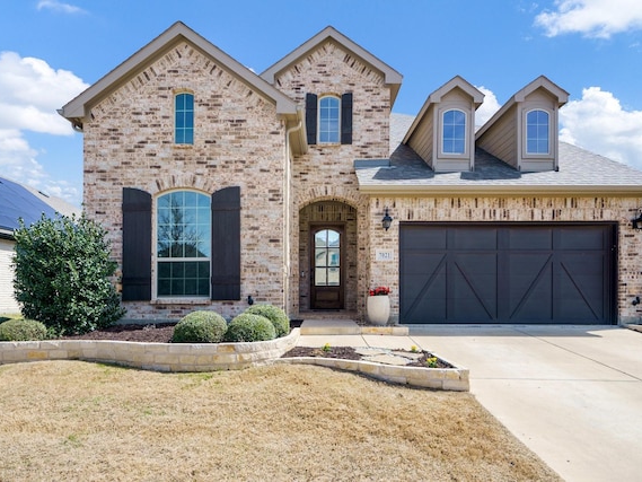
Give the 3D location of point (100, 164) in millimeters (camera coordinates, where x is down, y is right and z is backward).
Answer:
(-1657, -4753, -8466)

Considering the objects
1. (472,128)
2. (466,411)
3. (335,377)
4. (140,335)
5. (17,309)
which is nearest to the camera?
(466,411)

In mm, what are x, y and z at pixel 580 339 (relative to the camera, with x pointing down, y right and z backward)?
(2023, 5346, -8072)

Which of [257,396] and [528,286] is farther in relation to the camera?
[528,286]

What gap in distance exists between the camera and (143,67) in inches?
333

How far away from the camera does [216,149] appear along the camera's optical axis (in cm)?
845

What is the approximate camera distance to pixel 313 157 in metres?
10.6

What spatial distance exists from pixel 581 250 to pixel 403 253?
4.32 metres

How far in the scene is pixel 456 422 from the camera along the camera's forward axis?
3889 mm

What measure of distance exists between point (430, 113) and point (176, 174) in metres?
6.61

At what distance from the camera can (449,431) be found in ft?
12.2

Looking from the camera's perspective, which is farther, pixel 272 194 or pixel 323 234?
pixel 323 234

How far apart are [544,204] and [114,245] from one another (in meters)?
9.82

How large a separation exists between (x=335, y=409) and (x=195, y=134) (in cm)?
658

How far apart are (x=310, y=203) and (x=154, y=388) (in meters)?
7.22

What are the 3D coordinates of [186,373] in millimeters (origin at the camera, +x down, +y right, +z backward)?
(1894, -1929, -5627)

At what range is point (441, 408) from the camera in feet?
14.0

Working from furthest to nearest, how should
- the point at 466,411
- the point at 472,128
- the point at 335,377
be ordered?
the point at 472,128, the point at 335,377, the point at 466,411

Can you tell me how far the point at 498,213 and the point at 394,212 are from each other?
8.14 ft

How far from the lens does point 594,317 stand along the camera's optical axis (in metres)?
9.47

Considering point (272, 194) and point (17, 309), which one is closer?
point (272, 194)

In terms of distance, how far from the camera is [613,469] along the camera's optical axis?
3171 mm

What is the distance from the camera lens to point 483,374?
222 inches
